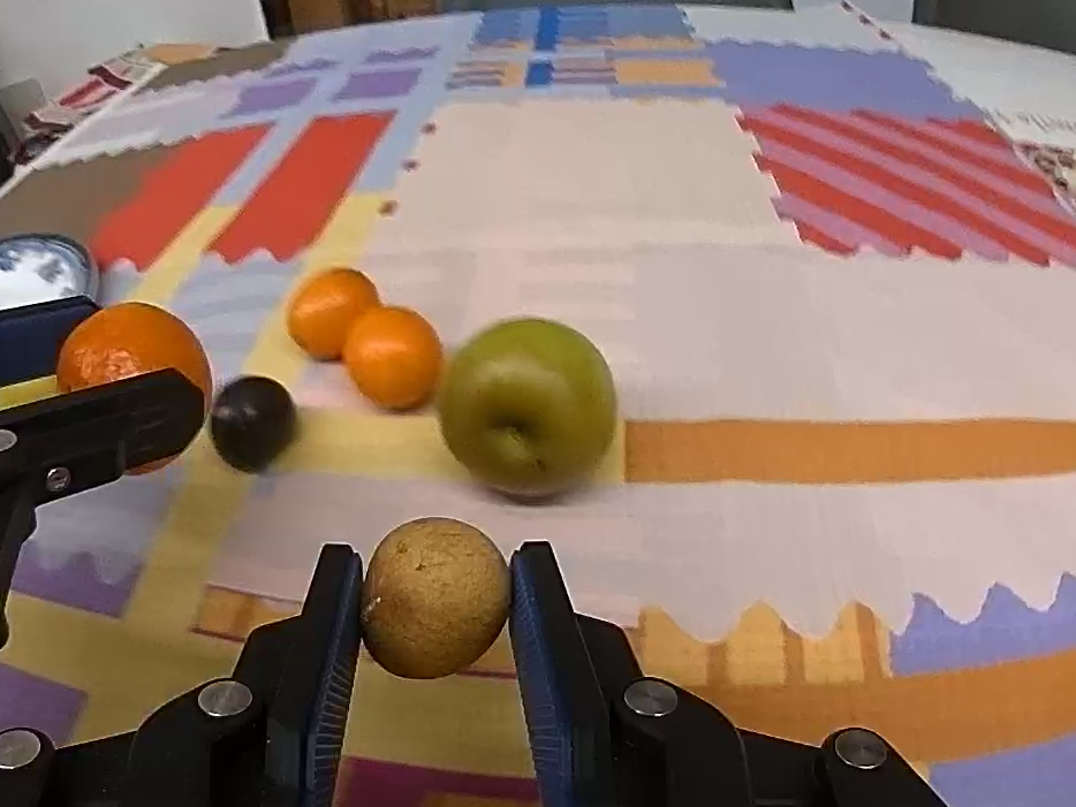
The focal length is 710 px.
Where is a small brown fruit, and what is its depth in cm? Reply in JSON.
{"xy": [433, 601], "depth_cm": 10.6}
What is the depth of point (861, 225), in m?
0.28
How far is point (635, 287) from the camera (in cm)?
26.4
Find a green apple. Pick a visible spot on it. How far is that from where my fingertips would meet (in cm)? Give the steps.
Where the fingertips would meet: at (441, 570), depth: about 12.9 cm
Green apple: at (529, 394), depth: about 17.4 cm
Ahead = object depth - fingertip depth = 17.4 - 12.9 = 4.5 cm
Right of the fingertips: about 2.2 cm
Down from the fingertips: about -3.2 cm
Distance = sqrt(ahead^2 + right^2 + down^2) = sqrt(4.5^2 + 2.2^2 + (-3.2)^2) = 5.9 cm
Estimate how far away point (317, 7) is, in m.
1.28
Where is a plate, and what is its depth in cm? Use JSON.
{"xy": [23, 269], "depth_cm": 34.7}
